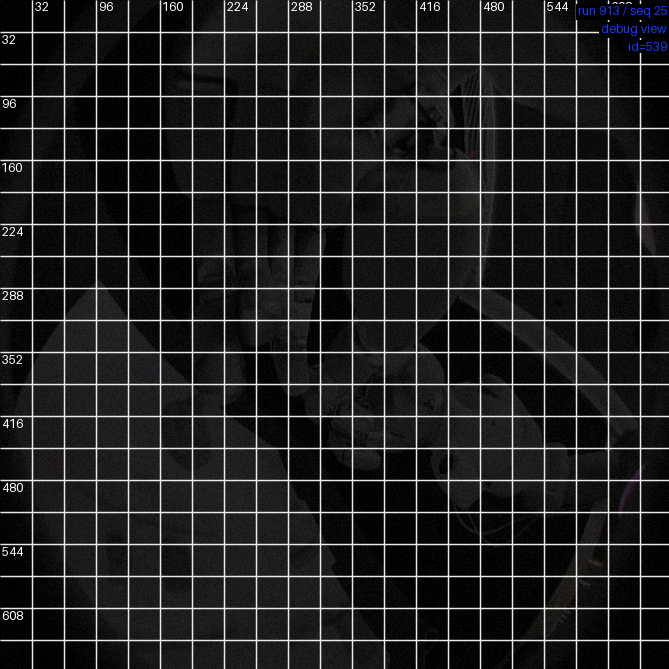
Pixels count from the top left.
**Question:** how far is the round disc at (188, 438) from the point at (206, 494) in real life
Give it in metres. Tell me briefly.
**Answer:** The distance is about 0.047 m.

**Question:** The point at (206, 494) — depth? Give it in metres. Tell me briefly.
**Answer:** Around 0.135 m.

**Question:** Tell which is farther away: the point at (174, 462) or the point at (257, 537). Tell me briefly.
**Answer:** The point at (257, 537), by depth.

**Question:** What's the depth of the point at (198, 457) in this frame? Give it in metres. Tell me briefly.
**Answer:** I'd say 0.144 m.

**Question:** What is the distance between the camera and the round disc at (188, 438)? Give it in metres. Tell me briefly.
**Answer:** About 0.141 m.

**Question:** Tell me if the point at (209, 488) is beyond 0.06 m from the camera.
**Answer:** Yep

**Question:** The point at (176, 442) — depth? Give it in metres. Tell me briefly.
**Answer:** Depth: 0.125 m.

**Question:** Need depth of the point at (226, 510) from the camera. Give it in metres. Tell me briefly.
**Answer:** Depth: 0.143 m.

